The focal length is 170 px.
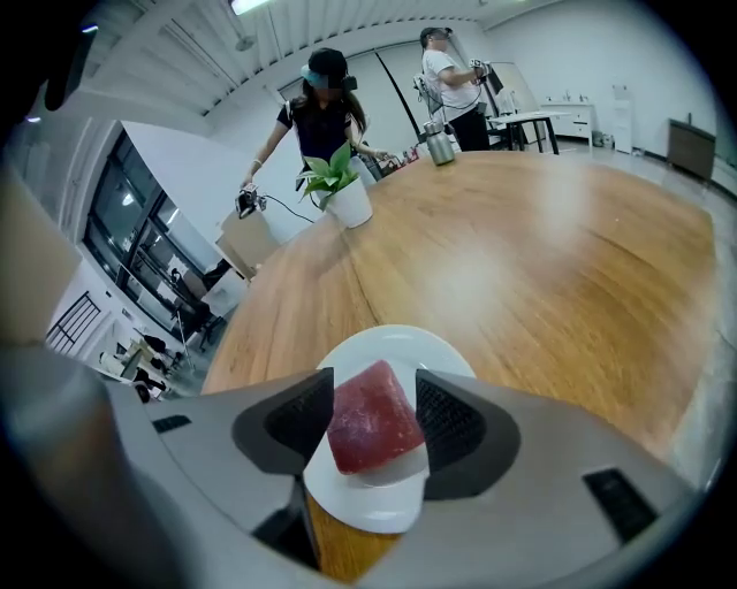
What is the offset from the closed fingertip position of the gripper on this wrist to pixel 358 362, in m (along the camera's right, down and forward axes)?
(-0.007, 0.016, 0.052)

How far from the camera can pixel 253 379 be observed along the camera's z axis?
0.228 meters

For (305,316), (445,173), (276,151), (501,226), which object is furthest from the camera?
(276,151)

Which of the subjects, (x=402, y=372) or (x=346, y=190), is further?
(x=346, y=190)

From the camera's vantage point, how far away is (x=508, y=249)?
159 millimetres

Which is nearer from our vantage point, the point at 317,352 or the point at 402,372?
the point at 402,372

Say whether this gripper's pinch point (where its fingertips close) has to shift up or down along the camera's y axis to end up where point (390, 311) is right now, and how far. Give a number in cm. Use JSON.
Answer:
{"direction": "up", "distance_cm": 3.0}

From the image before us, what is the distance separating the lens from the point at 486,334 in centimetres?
12.3

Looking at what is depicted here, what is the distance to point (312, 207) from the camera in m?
2.676

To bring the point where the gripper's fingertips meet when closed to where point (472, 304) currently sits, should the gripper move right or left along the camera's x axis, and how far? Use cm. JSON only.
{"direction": "right", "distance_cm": 9.8}

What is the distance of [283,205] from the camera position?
8.367 feet

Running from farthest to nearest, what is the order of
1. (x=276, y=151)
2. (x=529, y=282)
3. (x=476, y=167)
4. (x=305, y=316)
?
1. (x=276, y=151)
2. (x=476, y=167)
3. (x=305, y=316)
4. (x=529, y=282)

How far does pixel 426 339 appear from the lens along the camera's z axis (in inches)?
5.28

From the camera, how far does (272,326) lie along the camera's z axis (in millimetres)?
305

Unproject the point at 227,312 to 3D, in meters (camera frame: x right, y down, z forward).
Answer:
(-2.728, 0.414, 2.694)

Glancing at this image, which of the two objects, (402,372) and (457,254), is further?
(457,254)

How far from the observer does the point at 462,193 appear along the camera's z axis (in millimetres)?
285

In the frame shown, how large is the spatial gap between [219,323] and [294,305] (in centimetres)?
350.2

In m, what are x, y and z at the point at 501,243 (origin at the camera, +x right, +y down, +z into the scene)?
(0.147, -0.054, 0.169)

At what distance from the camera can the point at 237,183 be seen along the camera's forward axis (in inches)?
83.91

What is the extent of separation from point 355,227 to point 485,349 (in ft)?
1.304

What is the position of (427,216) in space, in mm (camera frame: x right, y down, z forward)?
(97, -130, 286)

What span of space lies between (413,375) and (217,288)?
11.918 ft

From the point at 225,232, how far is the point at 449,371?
343.5 centimetres

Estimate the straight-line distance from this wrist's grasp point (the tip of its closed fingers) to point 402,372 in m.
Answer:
0.045

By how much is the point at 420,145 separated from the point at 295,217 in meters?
2.547

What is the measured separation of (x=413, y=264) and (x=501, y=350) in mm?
144
